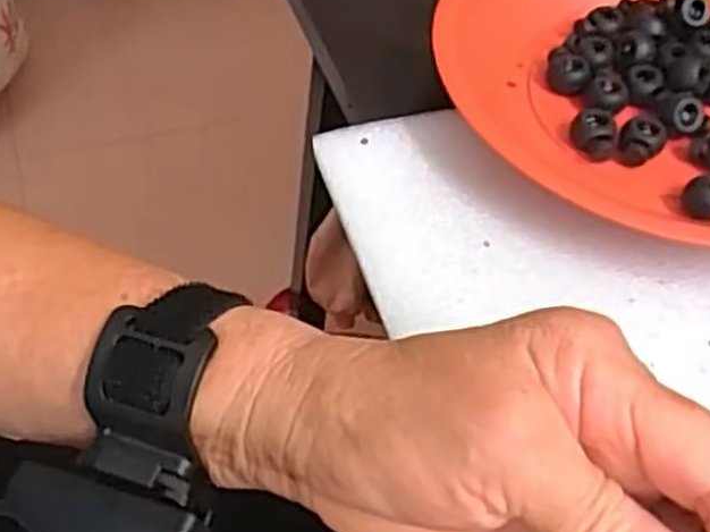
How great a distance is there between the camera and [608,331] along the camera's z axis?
240 mm

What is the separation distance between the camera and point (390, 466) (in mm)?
232

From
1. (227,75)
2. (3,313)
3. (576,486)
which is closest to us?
(576,486)

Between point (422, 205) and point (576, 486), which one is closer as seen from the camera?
point (576, 486)

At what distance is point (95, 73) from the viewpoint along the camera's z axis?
4.791 ft

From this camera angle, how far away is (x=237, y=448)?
0.267 meters

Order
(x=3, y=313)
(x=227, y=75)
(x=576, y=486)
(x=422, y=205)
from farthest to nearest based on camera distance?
(x=227, y=75) → (x=422, y=205) → (x=3, y=313) → (x=576, y=486)

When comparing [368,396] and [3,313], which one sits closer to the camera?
[368,396]

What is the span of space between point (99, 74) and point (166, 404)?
1308 millimetres

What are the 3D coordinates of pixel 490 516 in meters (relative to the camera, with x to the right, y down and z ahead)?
(0.033, 0.062, 0.229)

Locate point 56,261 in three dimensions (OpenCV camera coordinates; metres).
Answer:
(-0.098, -0.001, 0.288)

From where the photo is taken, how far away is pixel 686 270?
346 mm

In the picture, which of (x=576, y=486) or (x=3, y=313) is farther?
(x=3, y=313)

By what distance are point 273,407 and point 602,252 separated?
154mm

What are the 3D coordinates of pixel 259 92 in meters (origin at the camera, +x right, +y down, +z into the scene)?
(-0.161, -0.290, 1.483)

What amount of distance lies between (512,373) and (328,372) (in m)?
0.051

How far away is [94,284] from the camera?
0.930 ft

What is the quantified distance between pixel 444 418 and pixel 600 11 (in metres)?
0.262

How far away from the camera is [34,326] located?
27.9cm

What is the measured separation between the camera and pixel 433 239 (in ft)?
1.125

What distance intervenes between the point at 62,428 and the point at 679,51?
29.9 cm

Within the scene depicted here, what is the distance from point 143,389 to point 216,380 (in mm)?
22

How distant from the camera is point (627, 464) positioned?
0.233m
